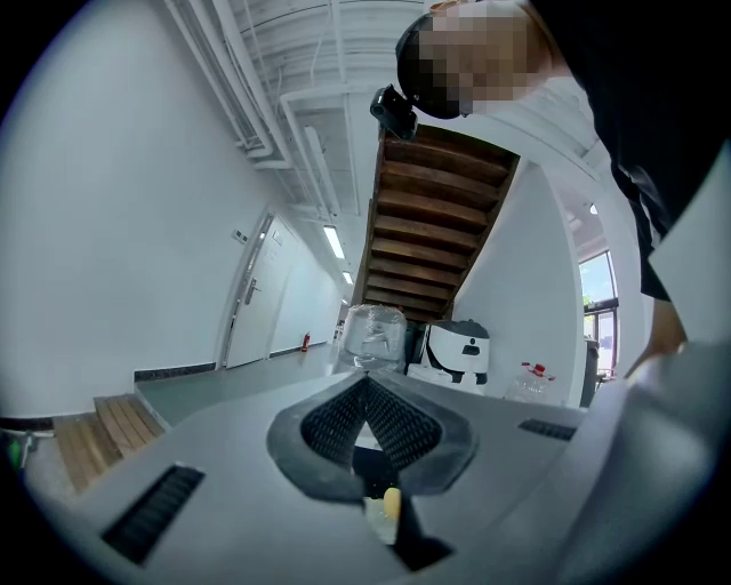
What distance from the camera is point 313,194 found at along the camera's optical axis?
6.669 ft

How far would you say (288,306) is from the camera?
2.82m

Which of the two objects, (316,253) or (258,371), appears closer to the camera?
(258,371)

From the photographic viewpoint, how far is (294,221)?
96.66 inches

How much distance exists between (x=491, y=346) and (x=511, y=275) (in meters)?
0.64

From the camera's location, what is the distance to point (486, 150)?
3.535ft

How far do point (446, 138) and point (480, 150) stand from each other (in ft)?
1.06

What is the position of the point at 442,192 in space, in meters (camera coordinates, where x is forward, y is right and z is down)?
(1.420, 0.719, -0.913)

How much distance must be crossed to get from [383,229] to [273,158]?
1.41m

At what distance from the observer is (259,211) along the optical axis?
5.748 ft

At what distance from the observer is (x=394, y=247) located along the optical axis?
6.188ft

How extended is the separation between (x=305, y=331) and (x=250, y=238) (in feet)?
8.31

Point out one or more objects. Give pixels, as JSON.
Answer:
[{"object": "soap", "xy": [392, 502]}]

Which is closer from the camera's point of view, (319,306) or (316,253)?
(316,253)

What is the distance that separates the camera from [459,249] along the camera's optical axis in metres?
1.79

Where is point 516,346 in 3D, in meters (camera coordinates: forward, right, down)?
(1.004, 1.117, 0.425)

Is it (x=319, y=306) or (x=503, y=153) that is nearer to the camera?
(x=503, y=153)

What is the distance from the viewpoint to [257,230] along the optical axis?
5.899ft
